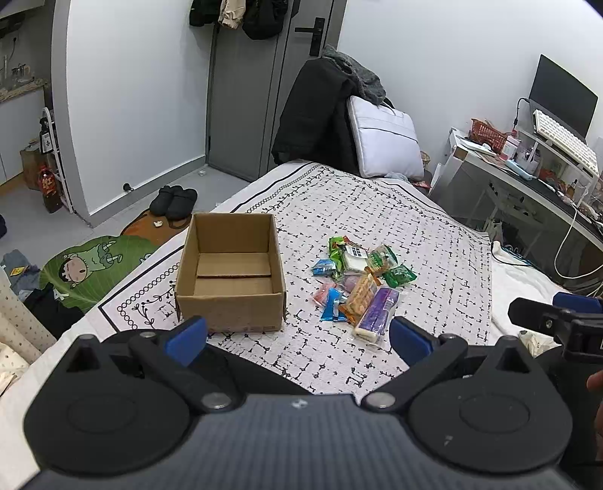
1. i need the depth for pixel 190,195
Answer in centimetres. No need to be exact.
Roughly 141 cm
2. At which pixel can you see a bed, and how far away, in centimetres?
377,210, 75 cm
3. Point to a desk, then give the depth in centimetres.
527,185, 63 cm
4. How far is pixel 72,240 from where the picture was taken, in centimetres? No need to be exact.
Roughly 106 cm
